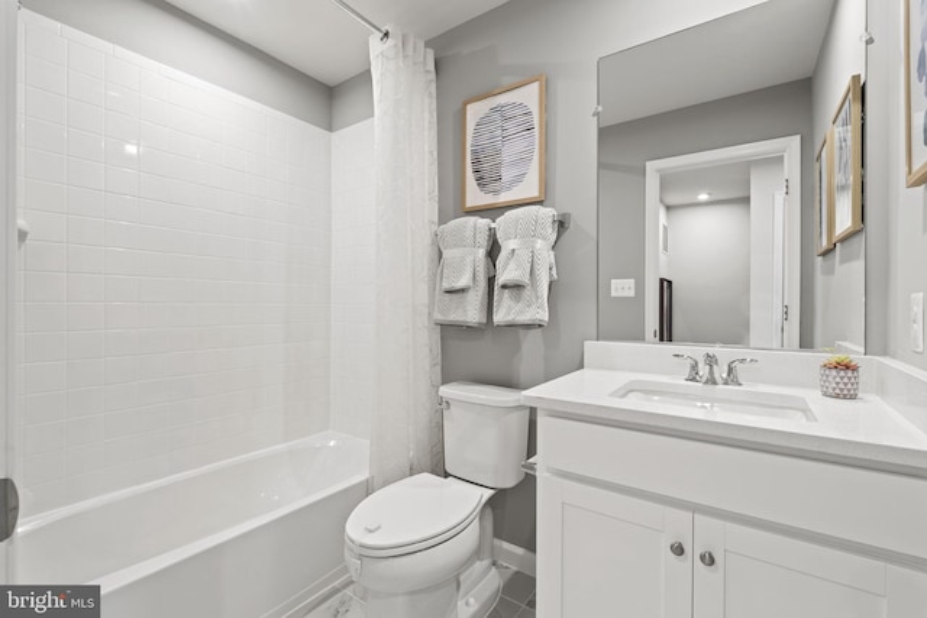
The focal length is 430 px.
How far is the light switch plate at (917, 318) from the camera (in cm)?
93.8
